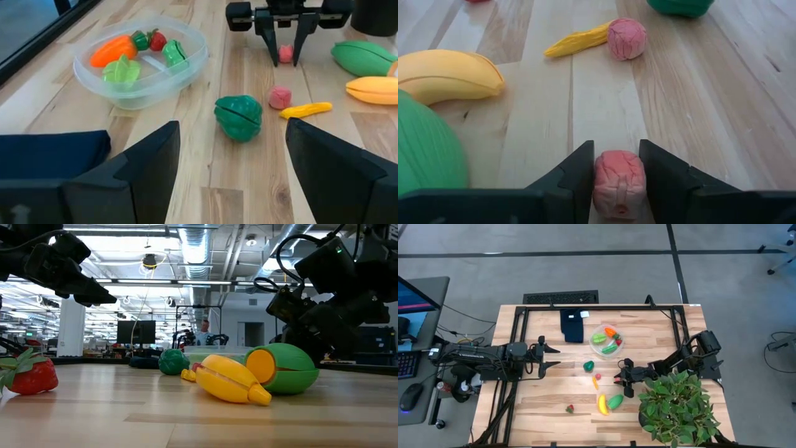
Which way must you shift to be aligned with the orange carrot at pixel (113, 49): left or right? left
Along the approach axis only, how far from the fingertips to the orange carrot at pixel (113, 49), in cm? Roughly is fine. 27
